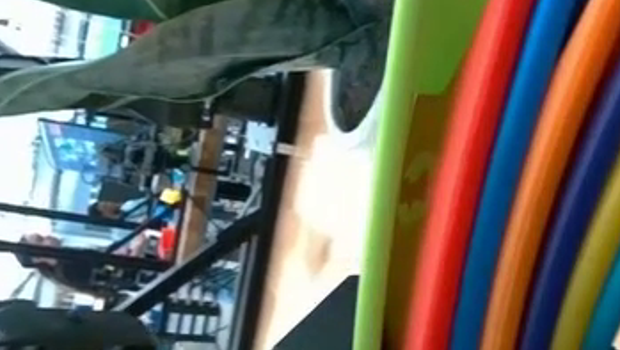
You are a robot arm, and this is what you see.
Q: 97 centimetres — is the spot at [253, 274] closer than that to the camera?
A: Yes
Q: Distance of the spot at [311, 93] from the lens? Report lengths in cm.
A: 61.1
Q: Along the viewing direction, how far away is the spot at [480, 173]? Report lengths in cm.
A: 5.9
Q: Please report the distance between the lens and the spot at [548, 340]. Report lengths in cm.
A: 5.9
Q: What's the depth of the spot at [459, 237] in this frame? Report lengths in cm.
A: 6.0
